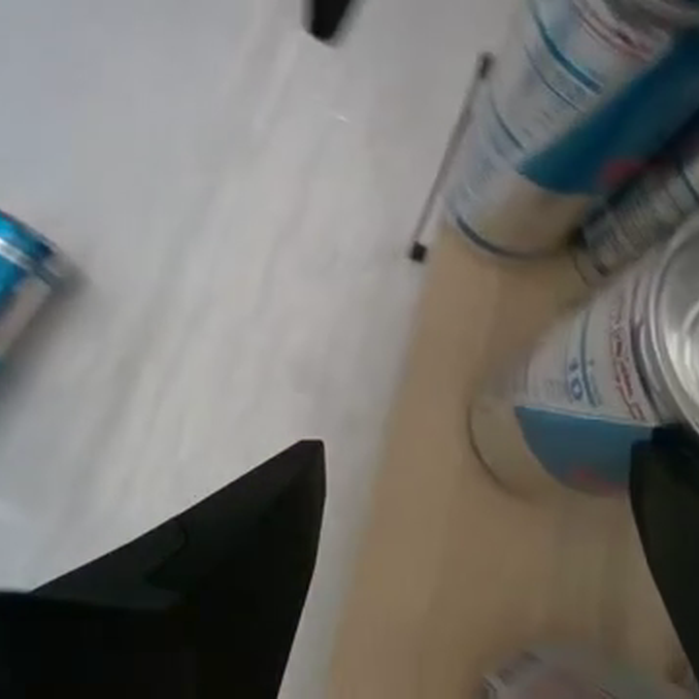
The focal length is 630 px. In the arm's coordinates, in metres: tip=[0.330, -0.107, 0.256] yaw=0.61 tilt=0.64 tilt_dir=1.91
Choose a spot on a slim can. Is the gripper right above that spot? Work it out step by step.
Slim can: pixel (610, 65)
Going straight down, the gripper lands at: (389, 493)
Gap right in the image ≈ 0.030 m
Gap up in the image ≈ 0.083 m
Image right, in the arm's axes = (cos(yaw), sin(yaw)) = (cos(0.61), sin(0.61)) = (0.820, 0.573)
Image up, in the arm's axes = (-sin(yaw), cos(yaw)) = (-0.573, 0.820)
Move = gap right · image right + gap up · image up = 0.030 · (0.820, 0.573) + 0.083 · (-0.573, 0.820) = (-0.023, 0.085) m
Target = tip + move = (0.330, -0.107) + (-0.023, 0.085) = (0.307, -0.022) m
Distance to move = √((-0.023)² + 0.085²) = 0.088 m
Lined up (within 0.02 m)? 0.088 ≥ 0.02, so no
